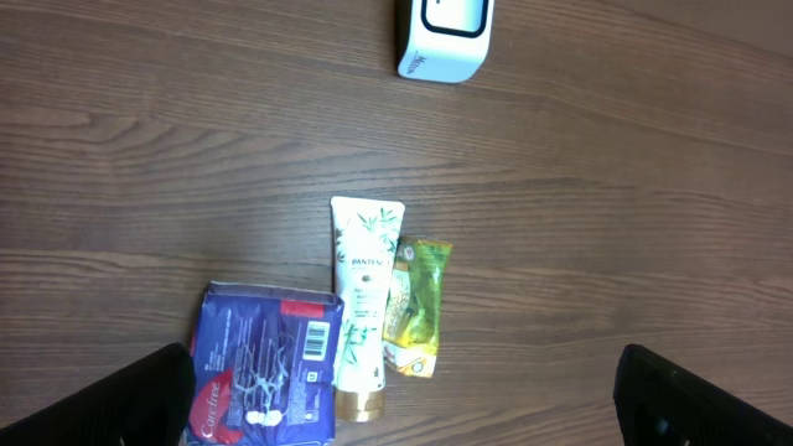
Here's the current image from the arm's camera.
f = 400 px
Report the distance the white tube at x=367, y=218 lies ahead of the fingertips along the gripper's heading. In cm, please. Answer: About 30 cm.
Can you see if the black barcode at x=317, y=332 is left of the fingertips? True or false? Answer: True
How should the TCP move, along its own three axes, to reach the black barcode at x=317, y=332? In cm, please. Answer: Go 7 cm left, 17 cm down and 20 cm forward.
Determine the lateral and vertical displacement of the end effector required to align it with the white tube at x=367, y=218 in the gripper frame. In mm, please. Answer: The alignment correction needed for the white tube at x=367, y=218 in the gripper frame is 32 mm left and 104 mm down.
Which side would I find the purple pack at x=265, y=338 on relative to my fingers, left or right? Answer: I'm going with left.
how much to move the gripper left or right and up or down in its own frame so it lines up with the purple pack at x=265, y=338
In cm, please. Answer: To line the gripper up with the purple pack at x=265, y=338 in its own frame, it should move 11 cm left and 16 cm down.
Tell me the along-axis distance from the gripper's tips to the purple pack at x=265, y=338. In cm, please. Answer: Close to 19 cm.
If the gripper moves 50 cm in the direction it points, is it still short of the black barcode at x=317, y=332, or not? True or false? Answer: False
